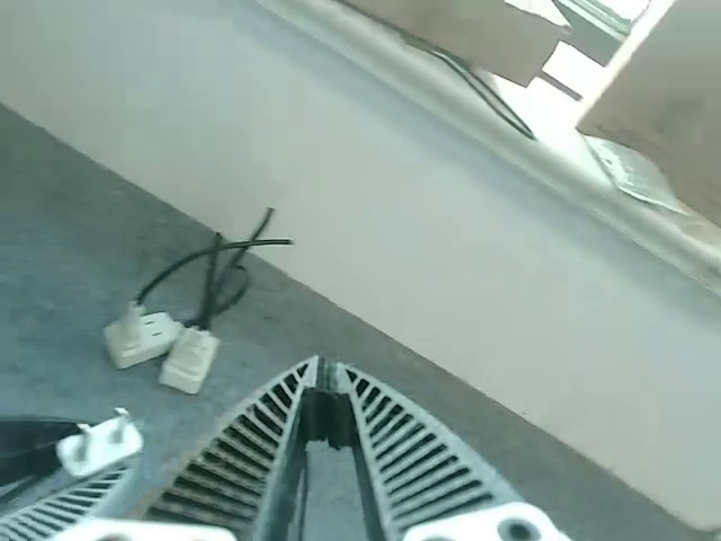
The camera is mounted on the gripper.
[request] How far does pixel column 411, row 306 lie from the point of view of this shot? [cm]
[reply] 50.2cm
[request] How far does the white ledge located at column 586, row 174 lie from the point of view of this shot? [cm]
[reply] 37.1cm
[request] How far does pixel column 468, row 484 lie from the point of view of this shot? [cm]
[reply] 8.5cm
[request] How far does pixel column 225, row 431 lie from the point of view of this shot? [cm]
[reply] 9.8cm
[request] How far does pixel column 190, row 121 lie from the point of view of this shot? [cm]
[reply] 47.1cm
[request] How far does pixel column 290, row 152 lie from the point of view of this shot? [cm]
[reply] 45.8cm
